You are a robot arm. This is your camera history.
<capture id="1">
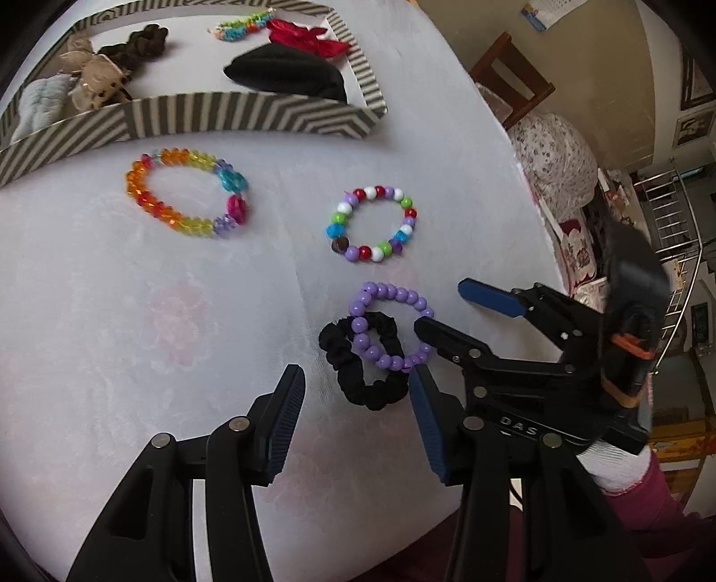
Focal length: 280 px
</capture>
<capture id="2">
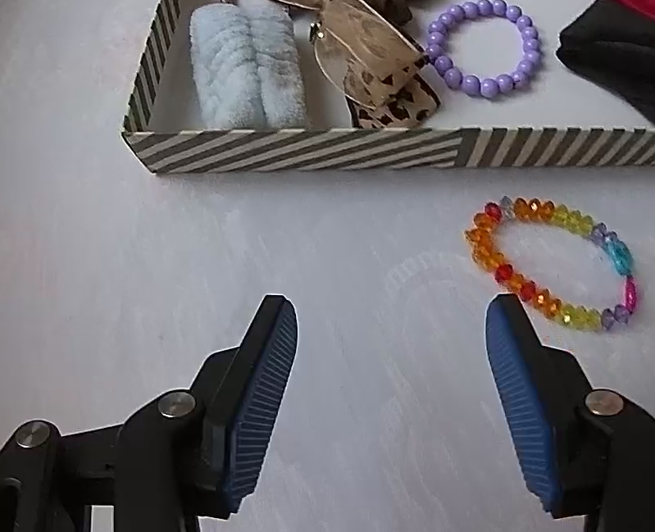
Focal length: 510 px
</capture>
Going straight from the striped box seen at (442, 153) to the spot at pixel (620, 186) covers 3.7 inches.
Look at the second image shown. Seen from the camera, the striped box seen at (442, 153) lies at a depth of 8.1 inches.
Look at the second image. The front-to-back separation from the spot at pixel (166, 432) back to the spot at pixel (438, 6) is 6.9 inches.
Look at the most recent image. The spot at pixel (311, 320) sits 8.2 inches from the camera.
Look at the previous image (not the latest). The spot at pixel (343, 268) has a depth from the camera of 6.8 inches.
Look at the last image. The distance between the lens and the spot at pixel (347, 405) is 7.8 inches.
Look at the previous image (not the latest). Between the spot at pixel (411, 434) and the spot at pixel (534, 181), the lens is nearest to the spot at pixel (411, 434).
